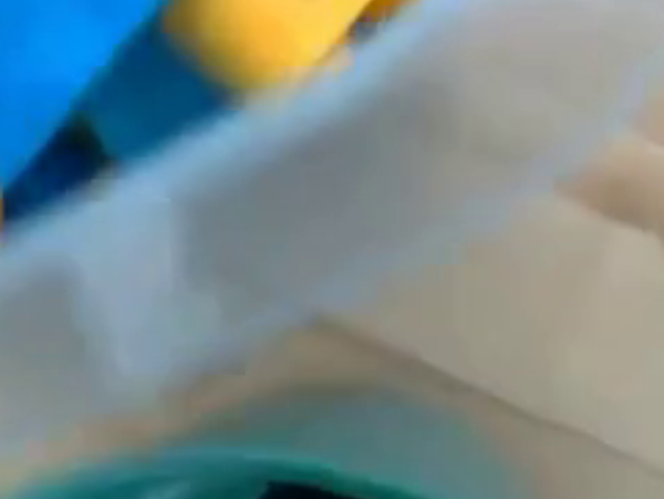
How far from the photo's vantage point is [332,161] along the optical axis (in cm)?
19.8

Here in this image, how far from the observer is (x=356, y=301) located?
0.201 m

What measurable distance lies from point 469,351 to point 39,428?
104 millimetres

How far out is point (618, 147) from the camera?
19.2 cm

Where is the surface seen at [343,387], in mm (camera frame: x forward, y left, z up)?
(203, -2, -31)

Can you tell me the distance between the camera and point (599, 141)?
0.631ft

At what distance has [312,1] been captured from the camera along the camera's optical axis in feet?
0.444

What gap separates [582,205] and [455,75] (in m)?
0.038

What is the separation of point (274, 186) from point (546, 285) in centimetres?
6.2

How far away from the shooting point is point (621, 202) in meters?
0.193

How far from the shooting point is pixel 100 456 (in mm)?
212

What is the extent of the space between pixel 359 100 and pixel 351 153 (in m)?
0.011

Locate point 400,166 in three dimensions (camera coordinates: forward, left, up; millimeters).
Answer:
(197, -14, 17)

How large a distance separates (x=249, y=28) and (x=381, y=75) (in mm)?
64

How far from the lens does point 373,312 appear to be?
20.1 cm

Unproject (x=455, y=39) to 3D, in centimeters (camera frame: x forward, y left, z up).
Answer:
(19.3, -2.5, 4.2)

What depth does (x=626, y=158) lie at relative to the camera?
192 millimetres

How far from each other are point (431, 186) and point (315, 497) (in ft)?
0.376
